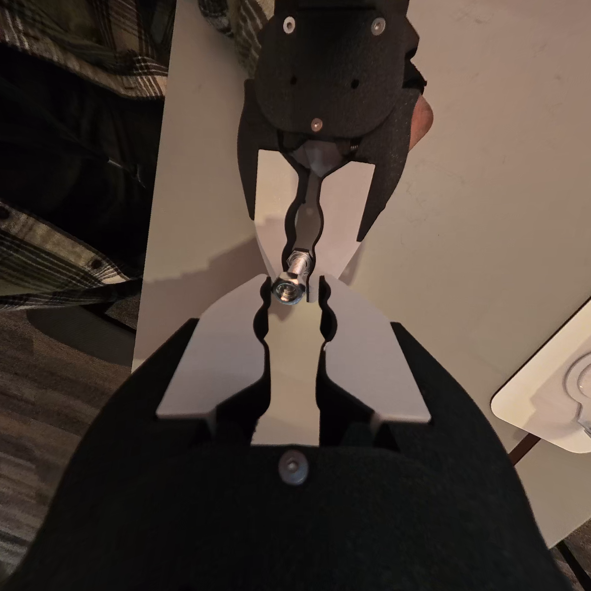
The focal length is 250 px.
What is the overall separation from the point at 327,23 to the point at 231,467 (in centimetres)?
17.0

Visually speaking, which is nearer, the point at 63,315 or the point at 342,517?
the point at 342,517

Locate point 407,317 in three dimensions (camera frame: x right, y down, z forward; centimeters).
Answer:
(14.2, 2.8, 31.6)

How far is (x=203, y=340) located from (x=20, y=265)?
0.278 meters

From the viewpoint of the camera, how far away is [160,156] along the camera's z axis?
0.934 feet

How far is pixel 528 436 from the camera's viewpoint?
0.353 meters

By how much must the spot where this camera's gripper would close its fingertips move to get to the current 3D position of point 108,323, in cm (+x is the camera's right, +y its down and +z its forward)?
(-32.4, 5.8, 28.7)

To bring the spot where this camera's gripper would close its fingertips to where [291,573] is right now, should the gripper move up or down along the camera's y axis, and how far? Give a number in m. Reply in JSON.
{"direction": "down", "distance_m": 0.051}

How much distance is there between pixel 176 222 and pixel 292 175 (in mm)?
223

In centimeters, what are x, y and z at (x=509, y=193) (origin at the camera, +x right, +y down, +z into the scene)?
(22.2, -10.6, 25.8)

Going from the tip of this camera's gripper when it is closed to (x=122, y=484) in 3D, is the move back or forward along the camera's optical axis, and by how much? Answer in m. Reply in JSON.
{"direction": "back", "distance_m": 0.094}

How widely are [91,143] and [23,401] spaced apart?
2.129 metres

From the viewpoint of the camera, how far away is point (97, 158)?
0.937ft

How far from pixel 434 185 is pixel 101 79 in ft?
1.197

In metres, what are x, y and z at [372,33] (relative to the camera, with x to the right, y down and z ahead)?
(0.034, -0.114, 0.108)

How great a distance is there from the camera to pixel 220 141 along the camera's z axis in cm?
27.3

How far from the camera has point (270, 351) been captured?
14.06 inches

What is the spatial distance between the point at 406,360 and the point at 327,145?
0.444 ft

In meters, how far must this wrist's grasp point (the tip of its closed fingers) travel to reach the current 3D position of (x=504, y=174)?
0.266

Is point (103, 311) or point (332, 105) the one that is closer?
point (332, 105)

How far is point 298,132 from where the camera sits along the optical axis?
0.428 feet

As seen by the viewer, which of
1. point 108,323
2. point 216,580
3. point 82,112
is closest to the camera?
point 216,580

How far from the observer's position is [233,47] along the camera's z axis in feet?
0.806

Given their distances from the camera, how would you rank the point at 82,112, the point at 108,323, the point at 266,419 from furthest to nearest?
1. the point at 108,323
2. the point at 266,419
3. the point at 82,112

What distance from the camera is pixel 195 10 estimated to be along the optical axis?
239mm

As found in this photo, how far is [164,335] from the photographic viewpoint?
0.369m
